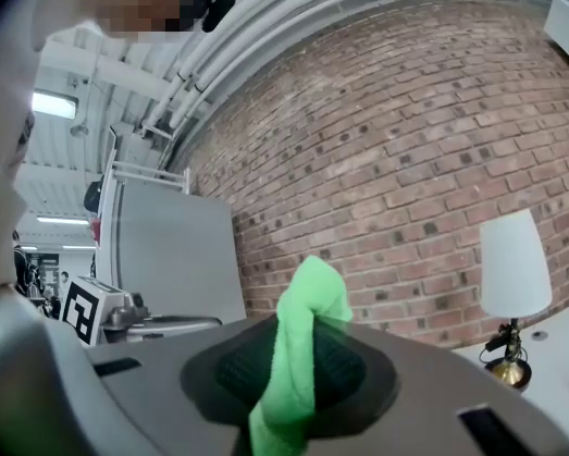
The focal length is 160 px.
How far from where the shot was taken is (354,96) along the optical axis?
1.826 ft

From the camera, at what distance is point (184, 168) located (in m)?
1.49

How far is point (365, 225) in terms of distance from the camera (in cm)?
51.5

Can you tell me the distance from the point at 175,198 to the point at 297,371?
0.71m

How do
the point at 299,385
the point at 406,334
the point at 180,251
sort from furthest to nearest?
1. the point at 180,251
2. the point at 406,334
3. the point at 299,385

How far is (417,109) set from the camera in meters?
0.41

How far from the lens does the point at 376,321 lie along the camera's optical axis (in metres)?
0.46

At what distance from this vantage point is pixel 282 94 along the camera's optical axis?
2.617 ft

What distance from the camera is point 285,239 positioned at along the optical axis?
70.1cm

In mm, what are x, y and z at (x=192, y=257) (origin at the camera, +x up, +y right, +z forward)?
(-113, -365, 600)

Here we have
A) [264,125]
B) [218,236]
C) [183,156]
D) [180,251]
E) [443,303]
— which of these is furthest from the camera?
[183,156]

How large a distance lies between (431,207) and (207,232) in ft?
2.77

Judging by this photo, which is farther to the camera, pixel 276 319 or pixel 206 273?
pixel 206 273

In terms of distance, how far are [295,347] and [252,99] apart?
129.5 cm

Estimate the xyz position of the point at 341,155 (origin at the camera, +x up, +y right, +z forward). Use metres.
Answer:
(0.283, 0.214, 0.581)

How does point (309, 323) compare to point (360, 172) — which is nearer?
point (309, 323)

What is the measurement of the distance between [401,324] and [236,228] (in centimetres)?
87.3

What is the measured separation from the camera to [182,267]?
1.825ft

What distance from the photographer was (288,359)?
91 mm

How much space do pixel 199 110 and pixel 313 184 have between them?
61.55 inches

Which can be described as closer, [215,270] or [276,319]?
[276,319]

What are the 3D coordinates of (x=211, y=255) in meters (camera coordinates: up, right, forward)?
(-0.115, -0.314, 0.674)

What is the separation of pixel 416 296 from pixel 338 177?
48.9cm
